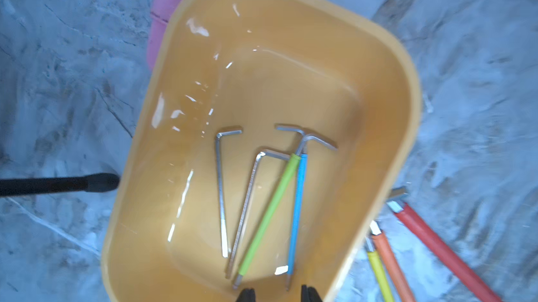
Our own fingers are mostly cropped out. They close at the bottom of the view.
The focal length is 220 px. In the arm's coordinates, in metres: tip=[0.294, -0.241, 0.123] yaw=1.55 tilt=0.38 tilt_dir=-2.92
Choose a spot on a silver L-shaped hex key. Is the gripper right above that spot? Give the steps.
Silver L-shaped hex key: pixel (267, 153)
Spot straight below the gripper: (291, 220)
Offset right in the picture ≈ -0.021 m
Offset up in the picture ≈ 0.059 m
Picture right, in the arm's axes = (cos(yaw), sin(yaw)) = (cos(1.55), sin(1.55)) = (0.021, 1.000)
Picture up, in the arm's axes = (-sin(yaw), cos(yaw)) = (-1.000, 0.021)
Move = offset right × picture right + offset up × picture up = -0.021 × (0.021, 1.000) + 0.059 × (-1.000, 0.021) = (-0.059, -0.020) m
New position = tip + move = (0.294, -0.241) + (-0.059, -0.020) = (0.235, -0.261) m
Length of the move = √((-0.059)² + (-0.020)²) = 0.062 m
Lined up (within 0.02 m)? 0.062 ≥ 0.02, so no
